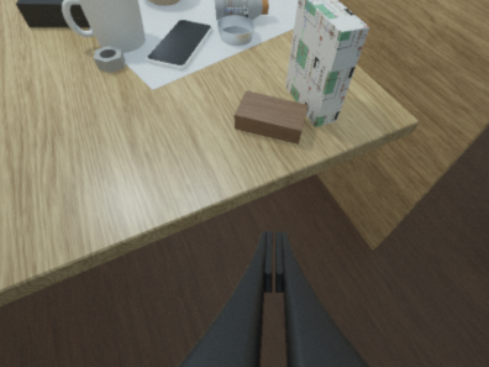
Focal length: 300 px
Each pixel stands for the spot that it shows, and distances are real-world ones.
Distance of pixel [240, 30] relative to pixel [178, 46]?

~0.13 m

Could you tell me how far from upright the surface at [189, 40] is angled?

~90°

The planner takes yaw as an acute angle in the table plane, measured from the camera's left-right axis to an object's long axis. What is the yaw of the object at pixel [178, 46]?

~74°

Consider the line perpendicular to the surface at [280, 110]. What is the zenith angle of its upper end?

~0°

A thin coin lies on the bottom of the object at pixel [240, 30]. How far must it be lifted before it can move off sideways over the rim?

~0.02 m

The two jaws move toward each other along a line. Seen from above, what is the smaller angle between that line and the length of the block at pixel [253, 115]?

~13°

